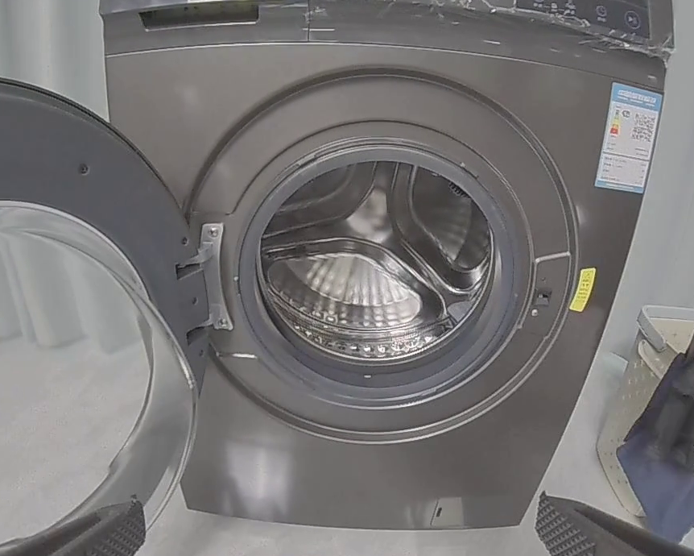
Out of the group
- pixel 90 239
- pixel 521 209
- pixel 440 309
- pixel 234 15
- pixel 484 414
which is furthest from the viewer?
pixel 440 309

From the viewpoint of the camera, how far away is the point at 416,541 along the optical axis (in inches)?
24.91

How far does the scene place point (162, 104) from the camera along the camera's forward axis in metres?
0.385

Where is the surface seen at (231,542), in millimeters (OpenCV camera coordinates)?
(-193, 445, 611)

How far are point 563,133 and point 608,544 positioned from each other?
1.344ft

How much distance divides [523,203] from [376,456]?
38.6 centimetres

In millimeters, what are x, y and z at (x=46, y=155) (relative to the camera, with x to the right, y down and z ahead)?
(-212, -89, 250)

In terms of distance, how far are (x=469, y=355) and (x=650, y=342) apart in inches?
17.05

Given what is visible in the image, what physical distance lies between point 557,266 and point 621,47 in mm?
242

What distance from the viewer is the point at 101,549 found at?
0.074m

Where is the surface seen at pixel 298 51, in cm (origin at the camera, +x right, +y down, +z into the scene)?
(-4.4, -21.1, 36.2)

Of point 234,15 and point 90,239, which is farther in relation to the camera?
point 234,15

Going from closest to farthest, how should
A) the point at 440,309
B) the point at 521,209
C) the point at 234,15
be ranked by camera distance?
the point at 234,15 < the point at 521,209 < the point at 440,309

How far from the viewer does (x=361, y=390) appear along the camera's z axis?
1.709 feet

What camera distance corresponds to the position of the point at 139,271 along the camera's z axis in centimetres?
34.9

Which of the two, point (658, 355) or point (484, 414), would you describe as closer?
point (484, 414)

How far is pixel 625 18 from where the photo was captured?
12.91 inches

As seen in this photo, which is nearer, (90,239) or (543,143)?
(90,239)

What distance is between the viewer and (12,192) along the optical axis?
0.770 feet

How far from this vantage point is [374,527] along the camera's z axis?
0.630m

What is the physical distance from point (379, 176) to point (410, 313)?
26.9 centimetres

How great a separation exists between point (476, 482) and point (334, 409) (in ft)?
0.855

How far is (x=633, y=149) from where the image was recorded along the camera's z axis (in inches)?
15.23
